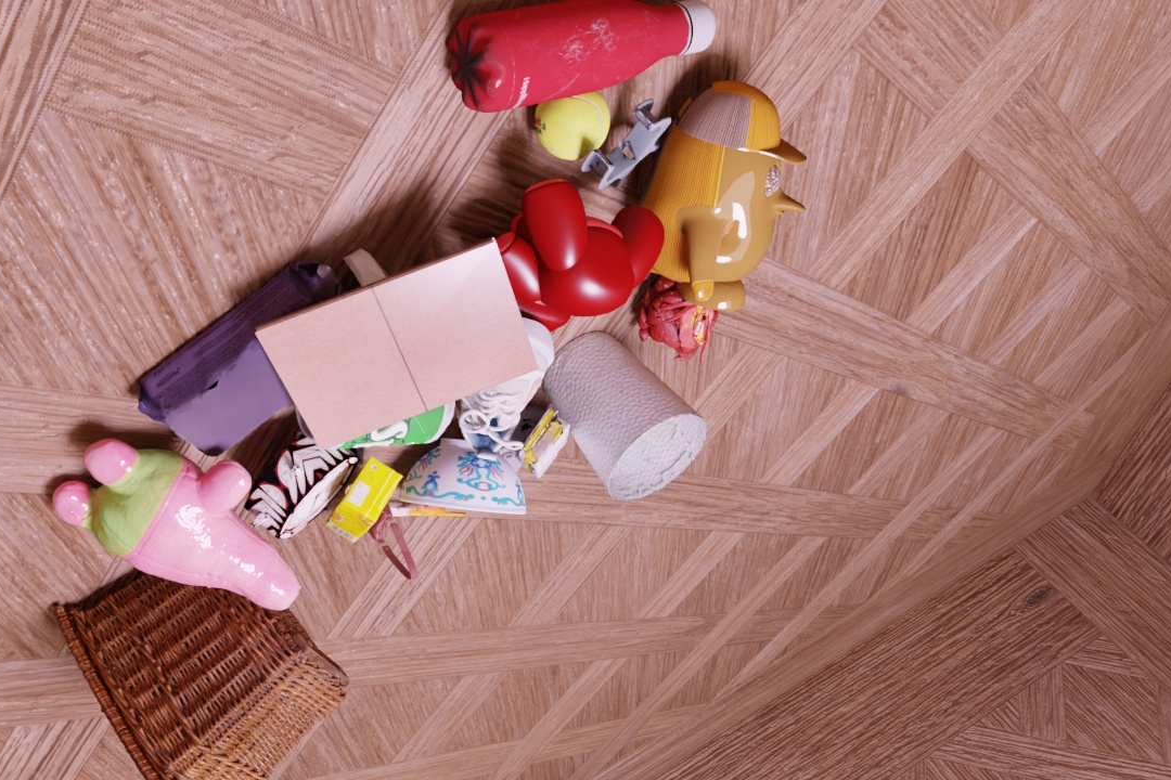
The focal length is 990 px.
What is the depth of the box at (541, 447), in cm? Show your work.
Edges: (560, 419), (527, 468)
Physical size ≈ 6.7 cm
Size in the image = sqrt((560 - 527)^2 + (468 - 419)^2) = 59 px
Distance from the camera = focal length * physical size / size in the image = 990 * 6.7 / 59 = 112.4 cm
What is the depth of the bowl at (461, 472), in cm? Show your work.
Edges: (398, 488), (526, 502)
Physical size ≈ 14.5 cm
Size in the image = sqrt((526 - 398)^2 + (502 - 488)^2) = 129 px
Distance from the camera = focal length * physical size / size in the image = 990 * 14.5 / 129 = 111.3 cm
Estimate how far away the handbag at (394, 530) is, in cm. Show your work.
Edges: (382, 511), (416, 577)
Physical size ≈ 8.3 cm
Size in the image = sqrt((416 - 382)^2 + (577 - 511)^2) = 74 px
Distance from the camera = focal length * physical size / size in the image = 990 * 8.3 / 74 = 111.0 cm
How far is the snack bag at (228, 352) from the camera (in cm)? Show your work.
Edges: (150, 418), (337, 277)
Physical size ≈ 20.5 cm
Size in the image = sqrt((337 - 150)^2 + (418 - 277)^2) = 234 px
Distance from the camera = focal length * physical size / size in the image = 990 * 20.5 / 234 = 86.7 cm
